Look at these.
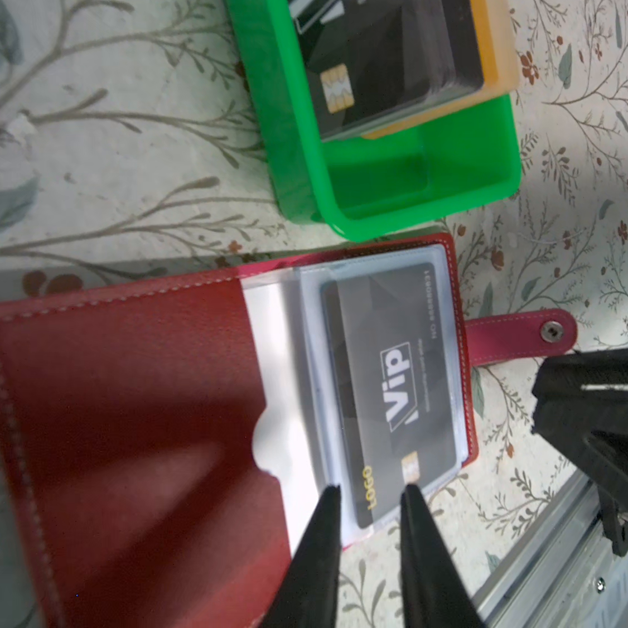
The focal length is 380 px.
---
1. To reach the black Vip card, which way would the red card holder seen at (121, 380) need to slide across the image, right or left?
right
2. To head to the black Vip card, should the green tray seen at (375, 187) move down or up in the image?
down
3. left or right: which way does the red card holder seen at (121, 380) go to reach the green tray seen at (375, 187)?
right
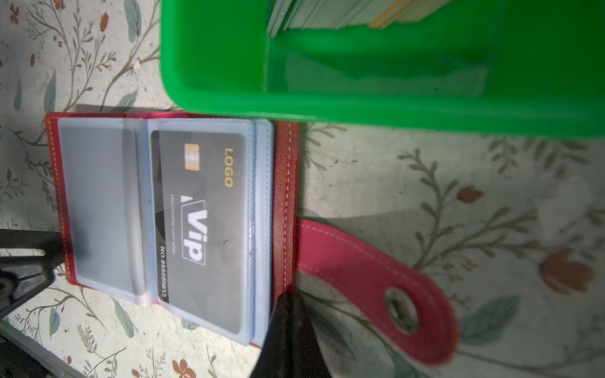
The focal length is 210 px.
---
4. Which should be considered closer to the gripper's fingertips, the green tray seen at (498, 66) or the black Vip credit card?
black Vip credit card
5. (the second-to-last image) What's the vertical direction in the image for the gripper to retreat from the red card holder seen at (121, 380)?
down
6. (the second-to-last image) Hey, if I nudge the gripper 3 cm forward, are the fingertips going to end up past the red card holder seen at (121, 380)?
yes
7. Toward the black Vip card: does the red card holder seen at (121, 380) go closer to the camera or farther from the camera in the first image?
farther
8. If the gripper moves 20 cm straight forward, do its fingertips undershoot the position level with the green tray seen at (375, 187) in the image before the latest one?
no
